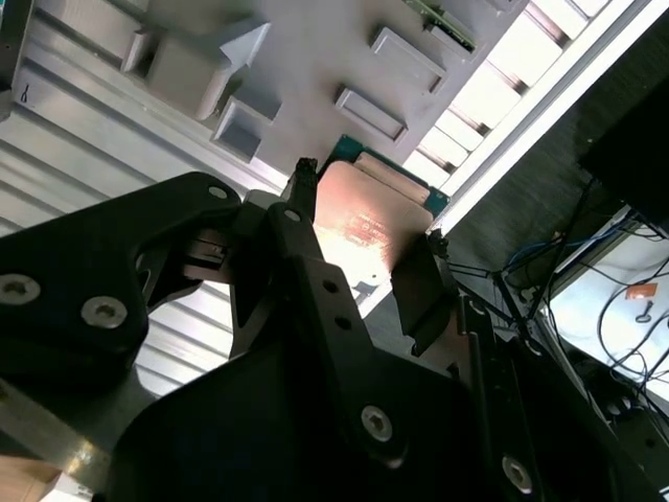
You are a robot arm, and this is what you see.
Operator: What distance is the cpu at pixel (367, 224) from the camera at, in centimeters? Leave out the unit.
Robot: 14.6
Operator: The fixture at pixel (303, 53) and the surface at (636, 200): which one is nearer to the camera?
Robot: fixture at pixel (303, 53)
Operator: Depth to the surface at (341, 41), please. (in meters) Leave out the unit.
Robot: 0.293
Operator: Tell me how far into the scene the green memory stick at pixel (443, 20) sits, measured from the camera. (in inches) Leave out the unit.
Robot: 10.3
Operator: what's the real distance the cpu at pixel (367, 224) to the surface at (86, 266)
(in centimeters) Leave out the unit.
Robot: 9.4
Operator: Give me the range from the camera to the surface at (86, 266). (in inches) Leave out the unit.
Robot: 2.7
